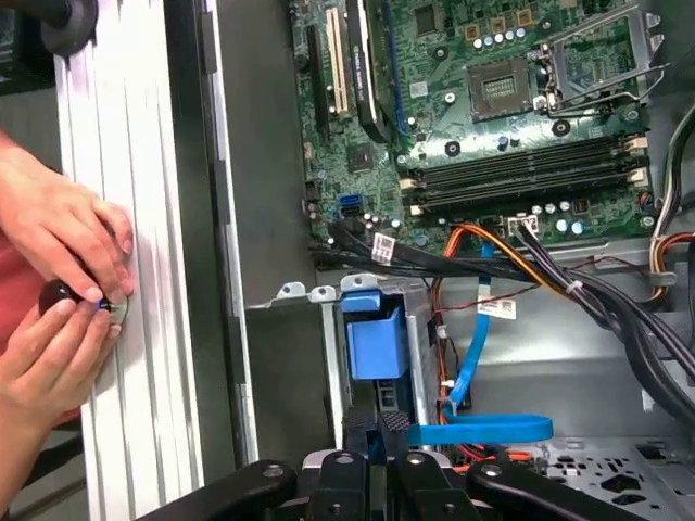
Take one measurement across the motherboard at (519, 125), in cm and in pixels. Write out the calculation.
Real size: about 25.2 cm
Edges: (302, 125), (647, 125)
Size in pixels = 647 - 302 = 345 px
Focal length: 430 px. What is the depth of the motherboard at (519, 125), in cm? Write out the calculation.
Distance from the camera = focal length * real size / size in pixels = 430 * 25.2 / 345 = 31.4 cm
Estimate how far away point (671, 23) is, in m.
0.251
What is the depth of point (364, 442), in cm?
13.7
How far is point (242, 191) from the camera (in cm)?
22.4
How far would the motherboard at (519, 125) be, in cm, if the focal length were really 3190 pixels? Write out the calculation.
Distance from the camera = focal length * real size / size in pixels = 3190 * 25.2 / 345 = 233.0 cm
